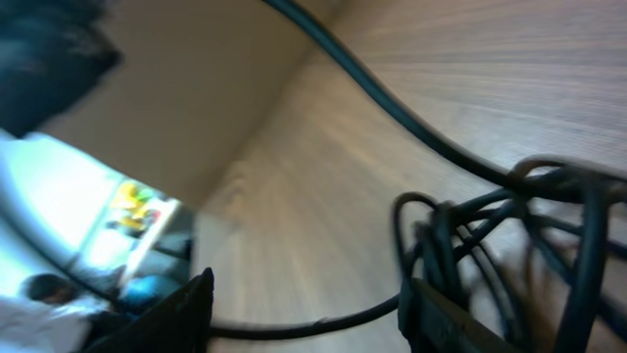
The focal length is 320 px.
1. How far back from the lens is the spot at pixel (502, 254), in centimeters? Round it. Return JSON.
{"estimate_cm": 20}
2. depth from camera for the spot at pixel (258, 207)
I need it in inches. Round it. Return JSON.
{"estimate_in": 22}
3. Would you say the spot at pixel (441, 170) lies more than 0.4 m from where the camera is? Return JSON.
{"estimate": false}
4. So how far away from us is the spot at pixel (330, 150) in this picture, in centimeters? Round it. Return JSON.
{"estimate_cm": 46}
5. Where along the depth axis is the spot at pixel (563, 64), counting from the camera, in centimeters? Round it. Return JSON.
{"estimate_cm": 23}
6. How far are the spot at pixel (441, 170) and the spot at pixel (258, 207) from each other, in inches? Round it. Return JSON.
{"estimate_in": 14}
